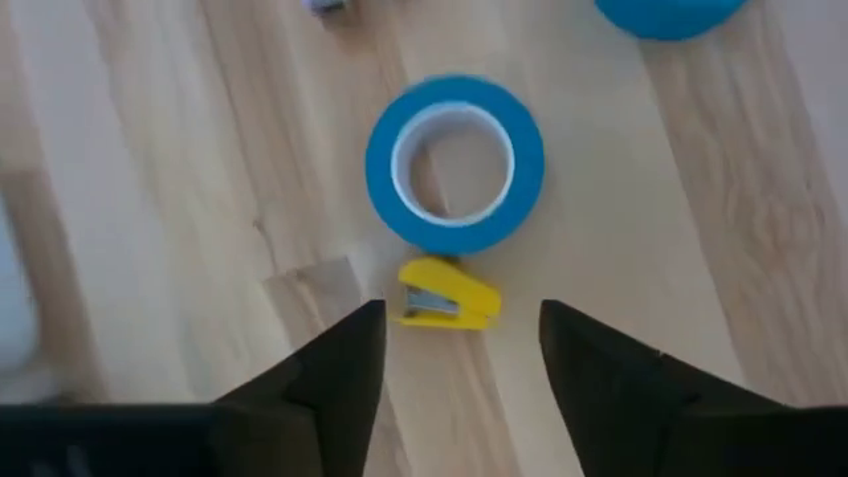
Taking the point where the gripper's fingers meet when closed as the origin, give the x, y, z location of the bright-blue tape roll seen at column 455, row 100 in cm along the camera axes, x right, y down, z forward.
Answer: (-0.1, -6.7, 3.5)
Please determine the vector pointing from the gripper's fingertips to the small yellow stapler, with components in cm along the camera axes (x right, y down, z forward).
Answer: (-0.1, 0.3, 4.6)
